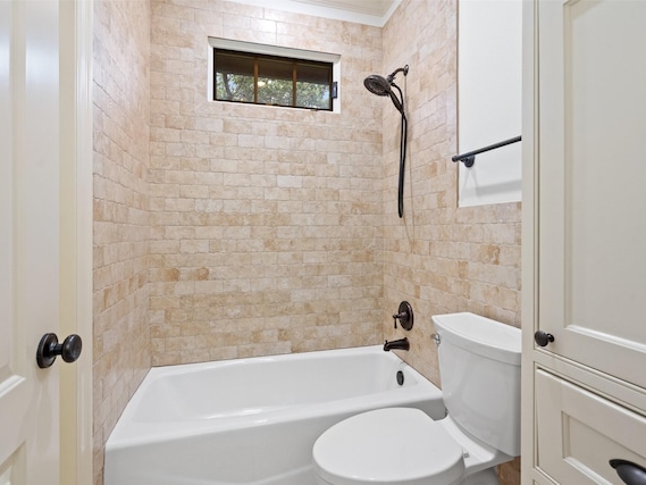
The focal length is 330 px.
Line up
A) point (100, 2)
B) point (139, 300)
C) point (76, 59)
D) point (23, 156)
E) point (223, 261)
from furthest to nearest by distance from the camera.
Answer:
point (223, 261) → point (139, 300) → point (100, 2) → point (76, 59) → point (23, 156)

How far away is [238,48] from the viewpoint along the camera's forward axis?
7.16 feet

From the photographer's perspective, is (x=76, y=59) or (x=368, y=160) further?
(x=368, y=160)

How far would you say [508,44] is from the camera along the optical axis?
1332 millimetres

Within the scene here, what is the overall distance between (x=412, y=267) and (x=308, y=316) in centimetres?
78

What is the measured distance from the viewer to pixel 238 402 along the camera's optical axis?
207cm

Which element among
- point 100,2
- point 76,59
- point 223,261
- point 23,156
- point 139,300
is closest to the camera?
point 23,156

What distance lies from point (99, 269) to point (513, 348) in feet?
4.75

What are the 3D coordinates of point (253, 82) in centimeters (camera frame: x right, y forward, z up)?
(-46, 224, 108)

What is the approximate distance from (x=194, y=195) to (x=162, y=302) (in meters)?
0.68

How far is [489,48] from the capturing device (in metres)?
1.41

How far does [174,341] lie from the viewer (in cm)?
206

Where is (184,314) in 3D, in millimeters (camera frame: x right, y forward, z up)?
(-861, 2071, -445)

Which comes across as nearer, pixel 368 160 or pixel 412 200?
pixel 412 200

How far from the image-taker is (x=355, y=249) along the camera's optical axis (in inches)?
92.5

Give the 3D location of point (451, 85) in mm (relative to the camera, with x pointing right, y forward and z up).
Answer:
(639, 1649, 780)

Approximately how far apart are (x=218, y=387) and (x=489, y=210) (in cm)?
182

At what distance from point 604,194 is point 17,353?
117cm

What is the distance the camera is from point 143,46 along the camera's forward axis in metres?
1.85

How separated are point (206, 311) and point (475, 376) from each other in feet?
5.22

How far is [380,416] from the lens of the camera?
137cm

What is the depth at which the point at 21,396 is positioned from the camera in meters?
0.65
